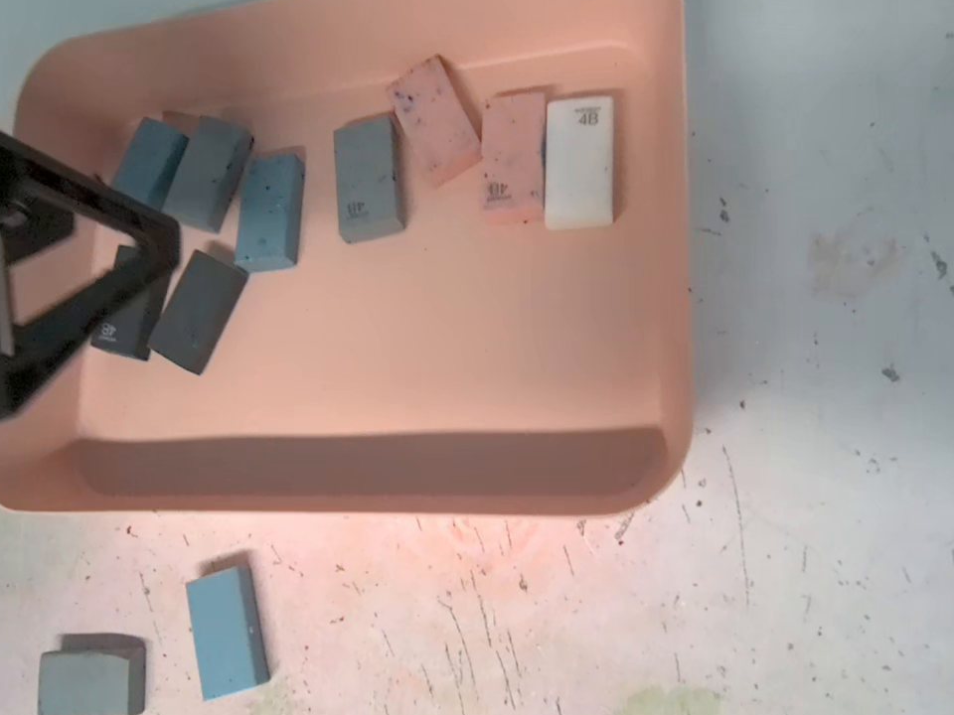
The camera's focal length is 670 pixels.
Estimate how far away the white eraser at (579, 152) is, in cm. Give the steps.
Actual span ≈ 4.7 cm
Opposite edges: (579, 98), (579, 227)
Apparent span = 227 − 98 = 129 px
Distance = focal length × actual span ÷ apparent span = 670 × 4.7 ÷ 129 = 24.4 cm
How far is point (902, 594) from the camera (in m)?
0.216
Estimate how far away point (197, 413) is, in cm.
29.2
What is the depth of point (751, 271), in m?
0.242
